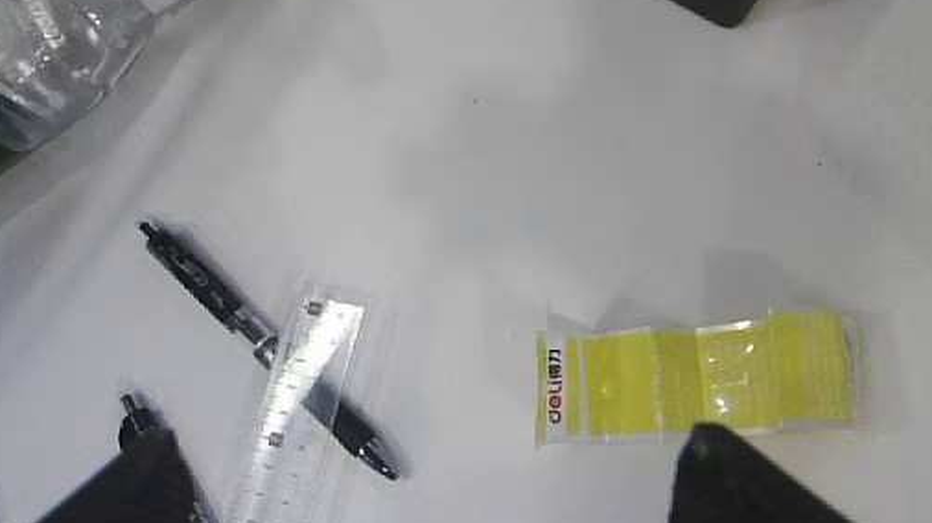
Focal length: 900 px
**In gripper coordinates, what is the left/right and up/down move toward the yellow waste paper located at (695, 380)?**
Right by 9.6cm, then down by 9.3cm

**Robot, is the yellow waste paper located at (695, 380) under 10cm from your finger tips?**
Nope

